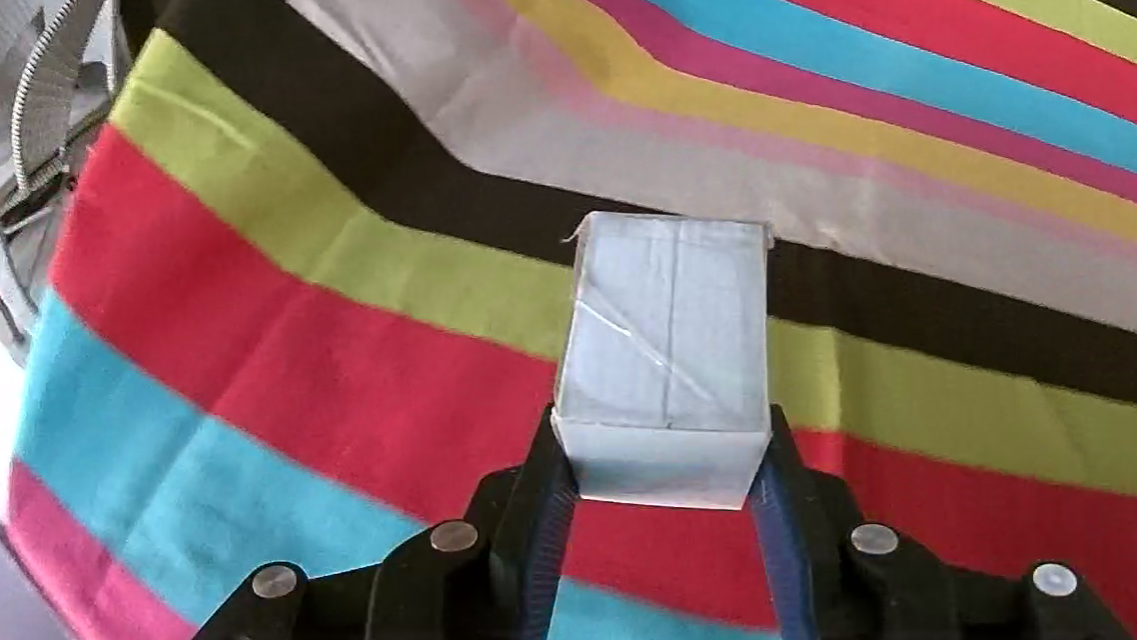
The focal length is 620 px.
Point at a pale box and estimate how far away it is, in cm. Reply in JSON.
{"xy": [665, 358], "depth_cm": 9.6}
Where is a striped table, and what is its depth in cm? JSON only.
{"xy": [870, 48], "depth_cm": 38.7}
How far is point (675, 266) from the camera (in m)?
0.107
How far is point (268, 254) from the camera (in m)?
0.207
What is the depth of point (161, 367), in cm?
16.8
